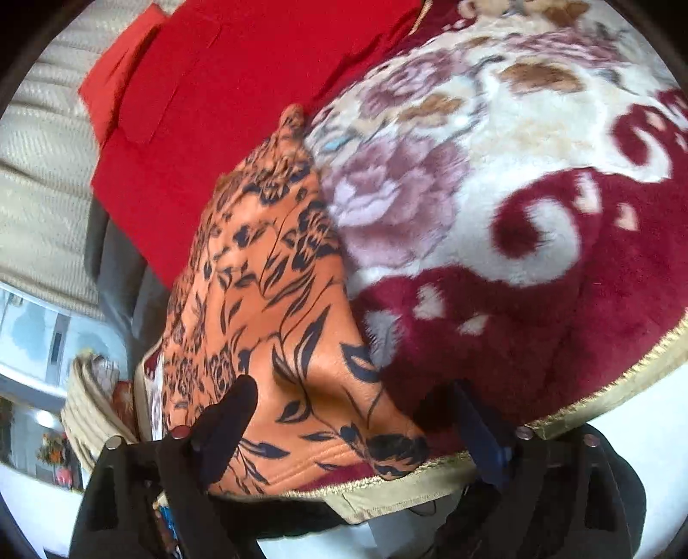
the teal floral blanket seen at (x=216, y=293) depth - No teal floral blanket visible.
blanket position in the image - (x=516, y=215)
